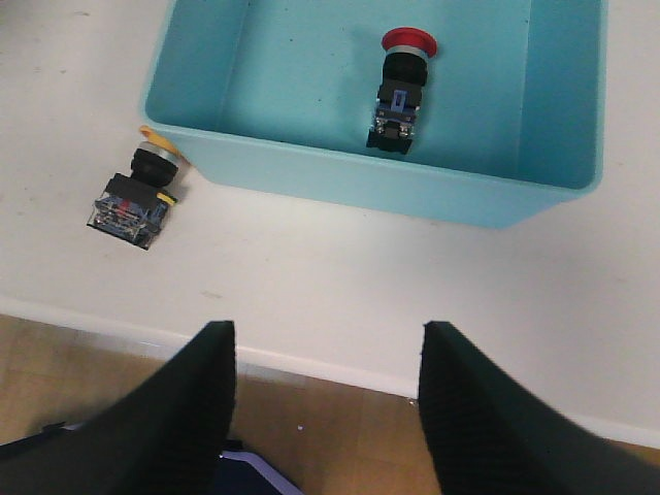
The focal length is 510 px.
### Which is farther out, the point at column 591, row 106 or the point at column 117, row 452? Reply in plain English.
The point at column 591, row 106 is the farther one.

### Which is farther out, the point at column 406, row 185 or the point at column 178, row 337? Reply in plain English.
The point at column 178, row 337 is the farther one.

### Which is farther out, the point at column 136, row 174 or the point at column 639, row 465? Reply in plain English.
The point at column 136, row 174 is the farther one.

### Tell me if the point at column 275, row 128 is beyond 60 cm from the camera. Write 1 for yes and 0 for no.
0

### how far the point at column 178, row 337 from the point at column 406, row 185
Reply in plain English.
Straight line: 18 cm.

